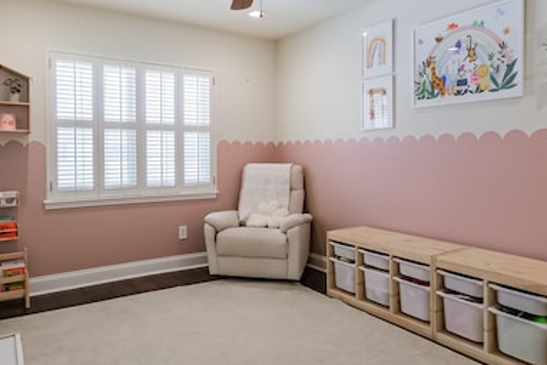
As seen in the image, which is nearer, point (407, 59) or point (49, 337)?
point (49, 337)

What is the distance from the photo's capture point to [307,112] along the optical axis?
15.2 ft

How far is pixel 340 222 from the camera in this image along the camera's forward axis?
4.28 meters

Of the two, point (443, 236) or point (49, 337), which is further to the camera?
point (443, 236)

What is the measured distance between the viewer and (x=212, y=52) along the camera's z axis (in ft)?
14.8

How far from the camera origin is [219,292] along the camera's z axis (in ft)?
12.2

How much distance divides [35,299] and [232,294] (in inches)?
65.5

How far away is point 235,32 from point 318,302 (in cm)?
304

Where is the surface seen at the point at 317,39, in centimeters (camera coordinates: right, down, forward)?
(47, -157, 443)

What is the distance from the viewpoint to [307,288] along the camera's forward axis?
388 cm

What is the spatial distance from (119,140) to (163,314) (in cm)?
174

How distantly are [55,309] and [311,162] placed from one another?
9.22 feet

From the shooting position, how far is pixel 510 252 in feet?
9.74

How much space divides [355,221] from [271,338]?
1.65m

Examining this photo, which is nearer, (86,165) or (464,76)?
(464,76)

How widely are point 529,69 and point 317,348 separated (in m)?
2.27

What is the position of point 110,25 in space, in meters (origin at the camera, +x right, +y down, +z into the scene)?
(-1.59, -1.54, 3.83)

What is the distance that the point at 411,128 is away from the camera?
356cm

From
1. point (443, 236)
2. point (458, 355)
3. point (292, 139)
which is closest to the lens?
point (458, 355)

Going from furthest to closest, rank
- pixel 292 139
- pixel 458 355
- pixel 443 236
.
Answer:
pixel 292 139
pixel 443 236
pixel 458 355

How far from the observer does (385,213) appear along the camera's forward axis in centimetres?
383

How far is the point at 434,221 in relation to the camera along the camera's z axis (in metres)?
3.44

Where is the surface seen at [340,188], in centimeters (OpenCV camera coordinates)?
(66, 4, 426)
